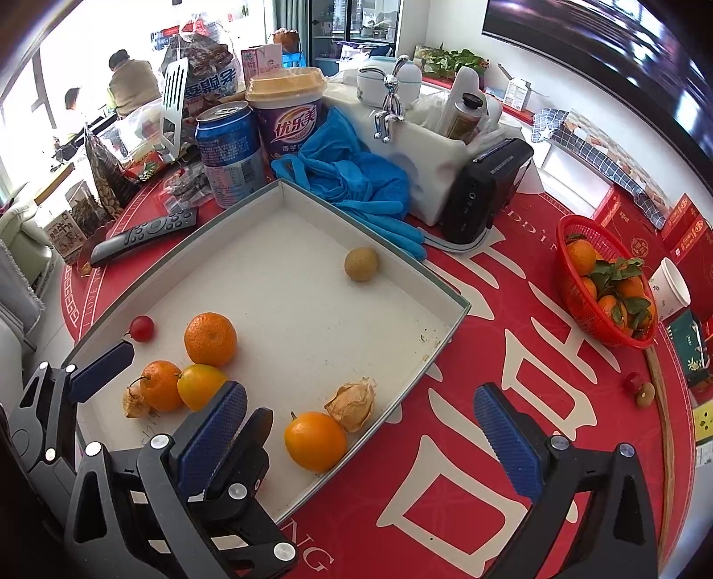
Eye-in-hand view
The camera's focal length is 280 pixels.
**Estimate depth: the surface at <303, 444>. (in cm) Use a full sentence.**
The depth of the surface at <303, 444> is 13.2 cm.

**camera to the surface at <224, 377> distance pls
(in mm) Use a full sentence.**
Looking through the camera, the surface at <224, 377> is about 153 mm away.

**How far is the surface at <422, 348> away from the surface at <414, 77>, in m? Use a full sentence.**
The estimated distance from the surface at <414, 77> to the surface at <422, 348> is 0.234 m.

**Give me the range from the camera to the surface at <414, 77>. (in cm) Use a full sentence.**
The distance between the lens and the surface at <414, 77> is 17.7 cm.

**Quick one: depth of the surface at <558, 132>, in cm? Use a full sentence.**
The z-distance from the camera to the surface at <558, 132> is 85.1 cm.

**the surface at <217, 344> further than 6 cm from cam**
yep

